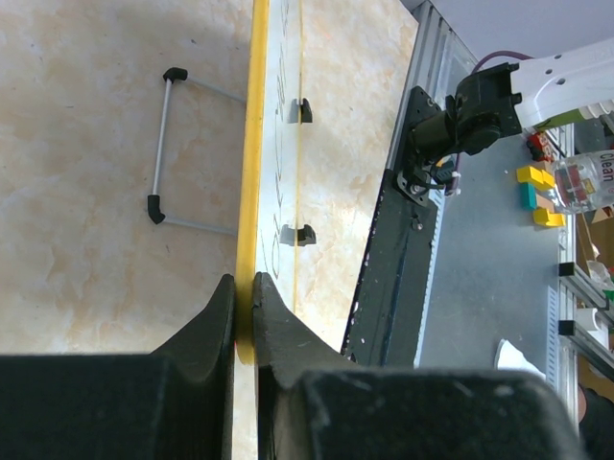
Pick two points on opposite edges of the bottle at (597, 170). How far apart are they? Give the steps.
True span: about 10.9 cm
Endpoints: (590, 152), (611, 204)
Apparent span = sqrt((611 - 590)^2 + (204 - 152)^2) = 56 px
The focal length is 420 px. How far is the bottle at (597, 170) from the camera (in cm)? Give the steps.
Depth = focal length * true span / apparent span = 420 * 10.9 / 56 = 81.8 cm
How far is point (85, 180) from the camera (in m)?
0.339
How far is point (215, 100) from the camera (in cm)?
42.9
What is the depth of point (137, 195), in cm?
36.2
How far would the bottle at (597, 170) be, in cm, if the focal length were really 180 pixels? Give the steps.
Depth = focal length * true span / apparent span = 180 * 10.9 / 56 = 35.0 cm
